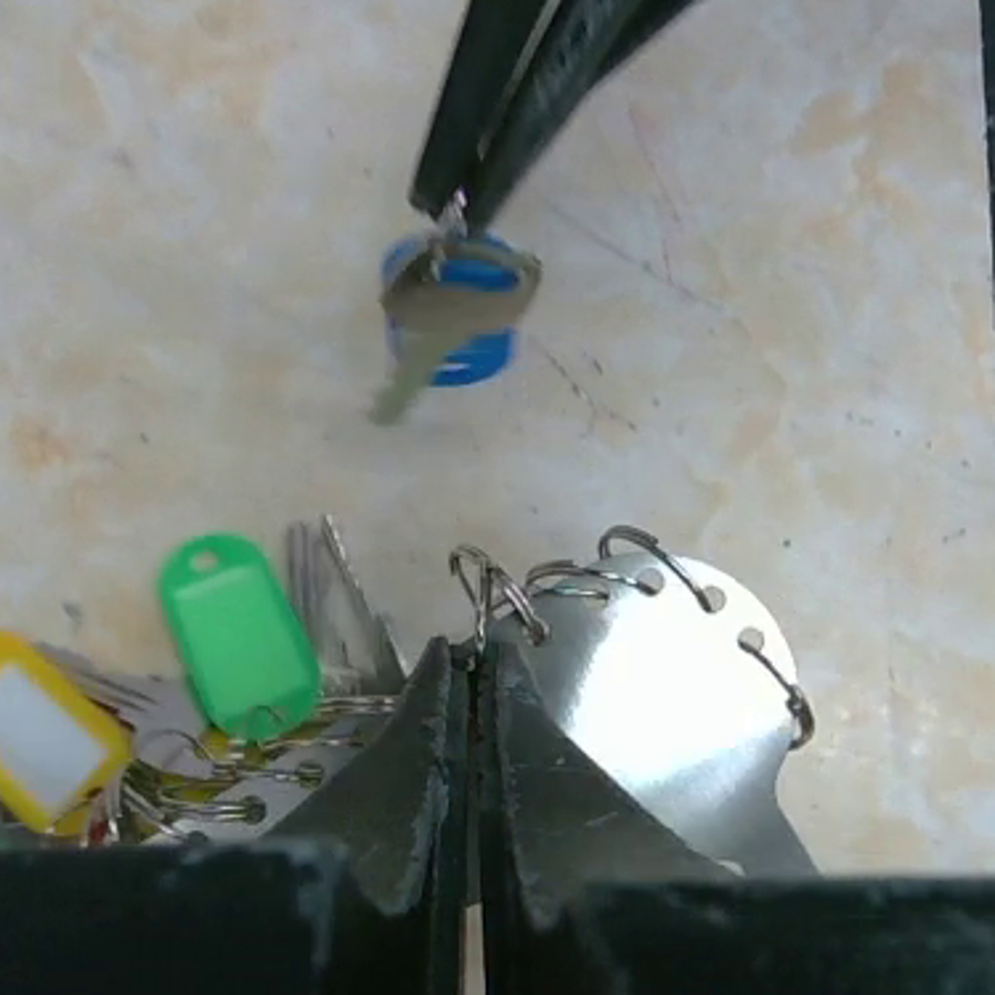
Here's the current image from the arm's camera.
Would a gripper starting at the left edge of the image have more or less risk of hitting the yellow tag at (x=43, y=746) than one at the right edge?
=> more
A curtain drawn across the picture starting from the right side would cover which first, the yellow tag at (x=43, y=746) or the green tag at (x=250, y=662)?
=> the green tag
